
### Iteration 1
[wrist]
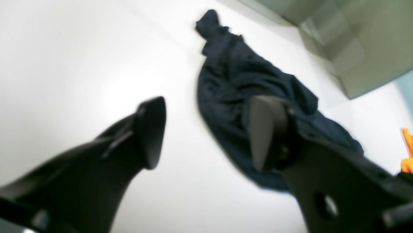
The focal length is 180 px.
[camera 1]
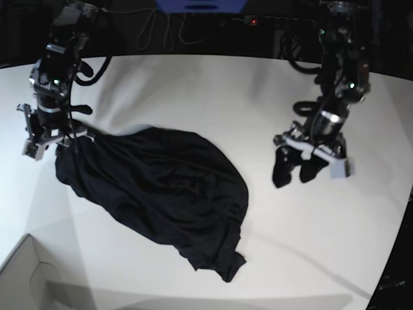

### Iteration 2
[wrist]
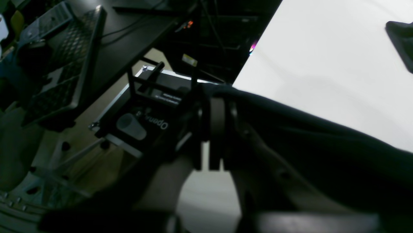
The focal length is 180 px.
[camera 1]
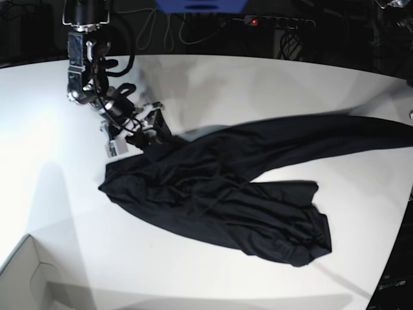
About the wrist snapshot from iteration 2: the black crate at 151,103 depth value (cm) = 100.2
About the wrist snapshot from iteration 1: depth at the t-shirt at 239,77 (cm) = 35.2
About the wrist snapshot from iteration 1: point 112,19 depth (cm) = 29.4
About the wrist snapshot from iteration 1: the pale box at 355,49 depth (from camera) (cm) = 61.7
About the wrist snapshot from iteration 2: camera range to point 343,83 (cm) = 29.3
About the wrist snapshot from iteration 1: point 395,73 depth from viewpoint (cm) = 51.4
